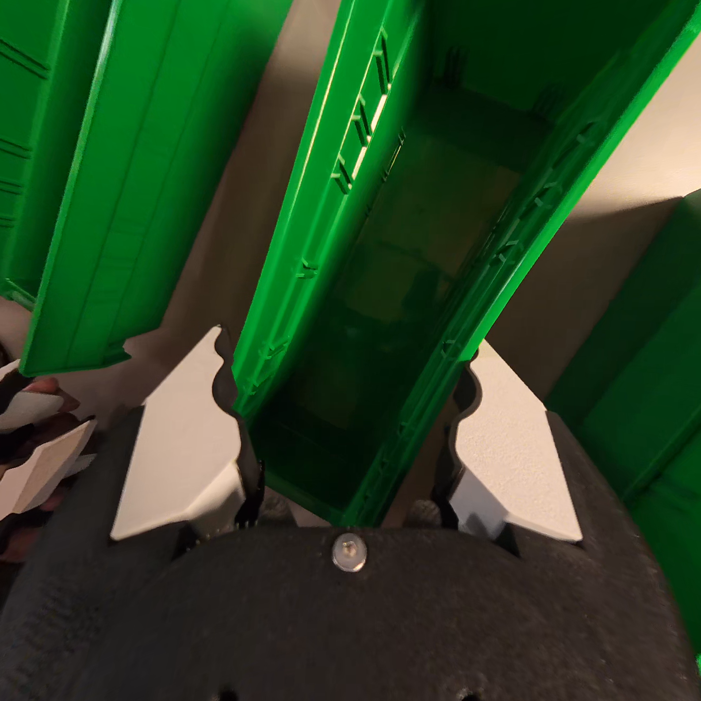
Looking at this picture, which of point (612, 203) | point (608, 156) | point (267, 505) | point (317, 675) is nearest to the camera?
point (317, 675)

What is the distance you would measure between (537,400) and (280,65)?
0.249m

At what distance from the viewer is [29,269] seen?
0.705 feet

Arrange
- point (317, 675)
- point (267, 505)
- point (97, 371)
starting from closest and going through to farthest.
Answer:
point (317, 675), point (267, 505), point (97, 371)

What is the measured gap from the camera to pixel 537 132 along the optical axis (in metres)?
0.170

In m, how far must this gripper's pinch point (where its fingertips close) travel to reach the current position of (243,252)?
0.123

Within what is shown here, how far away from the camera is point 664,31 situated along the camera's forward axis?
0.092 metres

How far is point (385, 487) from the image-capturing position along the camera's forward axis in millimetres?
141

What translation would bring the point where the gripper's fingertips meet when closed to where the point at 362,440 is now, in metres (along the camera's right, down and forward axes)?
(0.011, 0.085, 0.076)

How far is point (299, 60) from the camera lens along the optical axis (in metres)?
0.190

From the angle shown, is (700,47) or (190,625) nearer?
(190,625)

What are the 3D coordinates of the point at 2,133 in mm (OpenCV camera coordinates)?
(-198, -124, 167)

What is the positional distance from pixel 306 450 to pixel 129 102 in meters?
0.221

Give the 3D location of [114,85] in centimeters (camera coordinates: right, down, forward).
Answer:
(-9.7, -10.8, 12.0)

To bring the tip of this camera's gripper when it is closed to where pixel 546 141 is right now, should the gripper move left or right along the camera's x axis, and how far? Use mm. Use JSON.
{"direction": "right", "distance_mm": 110}

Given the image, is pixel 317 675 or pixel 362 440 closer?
pixel 317 675

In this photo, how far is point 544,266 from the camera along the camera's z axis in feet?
0.620

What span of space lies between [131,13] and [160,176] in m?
0.066

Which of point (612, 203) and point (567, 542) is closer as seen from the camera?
point (567, 542)

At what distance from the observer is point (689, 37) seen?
8.2 centimetres

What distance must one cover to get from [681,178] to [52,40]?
1.185 ft

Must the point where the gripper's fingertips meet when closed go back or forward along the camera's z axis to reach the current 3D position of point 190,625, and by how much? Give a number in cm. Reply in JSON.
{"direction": "back", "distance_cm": 11.1}

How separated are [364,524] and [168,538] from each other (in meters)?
0.118

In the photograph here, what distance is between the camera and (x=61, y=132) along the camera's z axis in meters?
0.188

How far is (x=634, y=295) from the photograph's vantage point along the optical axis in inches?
6.46

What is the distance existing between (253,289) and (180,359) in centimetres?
9.4

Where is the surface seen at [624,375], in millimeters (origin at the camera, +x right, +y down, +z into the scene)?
(128, 12, 138)
